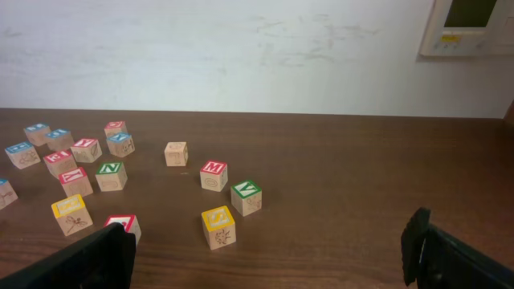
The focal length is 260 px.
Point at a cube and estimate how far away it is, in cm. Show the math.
Location: (22, 153)
Edges: (18, 144), (27, 166)
Span in pixels = √((27 − 18)² + (166 − 144)²) = 24 px
Actual span ≈ 3.9 cm
Depth = focal length × actual span / span in pixels = 260 × 3.9 / 24 = 42.2 cm
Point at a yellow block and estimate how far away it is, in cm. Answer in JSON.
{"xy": [72, 204], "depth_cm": 31.0}
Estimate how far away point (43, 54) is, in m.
0.578
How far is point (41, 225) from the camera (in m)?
0.319
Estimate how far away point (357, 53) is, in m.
0.555
